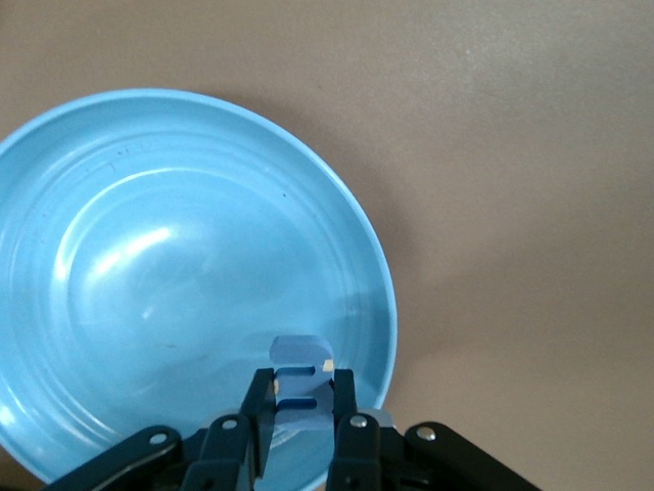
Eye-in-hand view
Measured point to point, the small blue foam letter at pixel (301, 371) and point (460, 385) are 97 mm apart.
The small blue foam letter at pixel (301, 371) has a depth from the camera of 147 mm.
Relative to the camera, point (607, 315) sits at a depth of 192 mm.
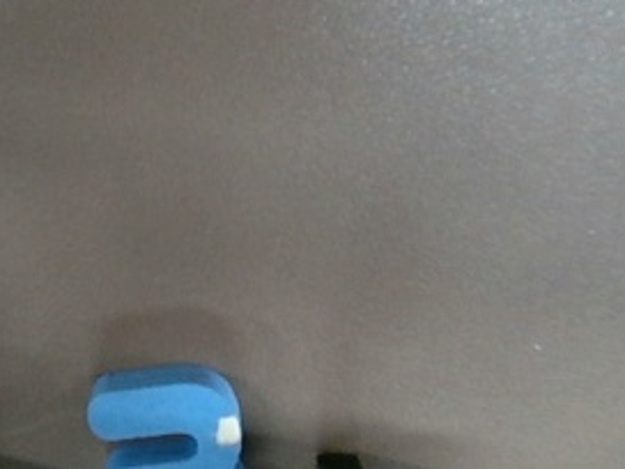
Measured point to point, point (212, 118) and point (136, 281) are 29 mm apart.
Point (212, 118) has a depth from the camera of 135 mm.
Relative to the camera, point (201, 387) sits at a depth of 140 mm.
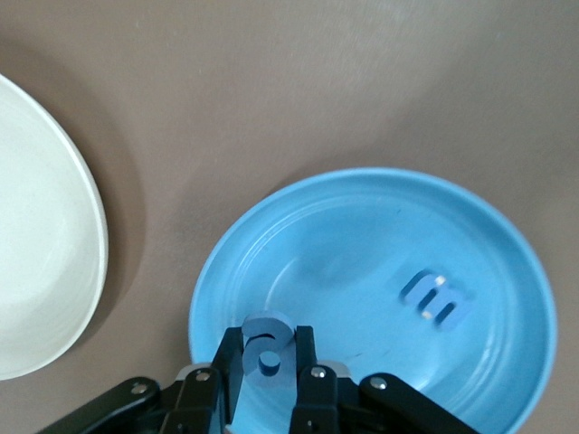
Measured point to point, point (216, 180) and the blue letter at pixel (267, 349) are 103 mm apart.
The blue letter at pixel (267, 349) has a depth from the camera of 148 mm.
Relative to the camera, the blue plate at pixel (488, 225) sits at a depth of 179 mm.
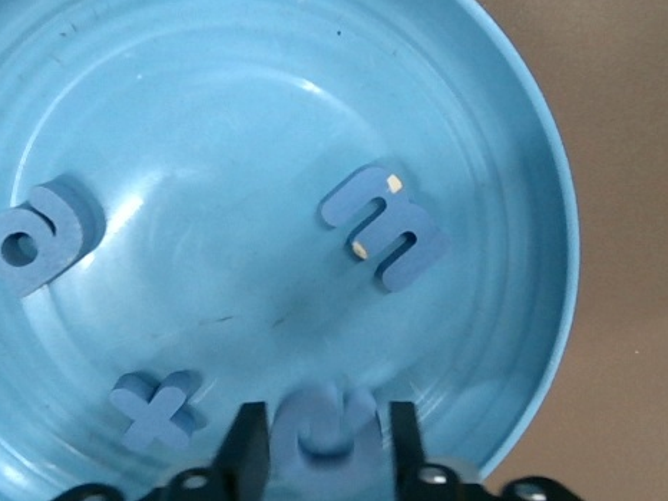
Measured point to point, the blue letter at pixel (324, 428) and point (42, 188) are 105 mm apart.
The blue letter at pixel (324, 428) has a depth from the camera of 141 mm.
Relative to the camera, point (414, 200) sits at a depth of 168 mm.
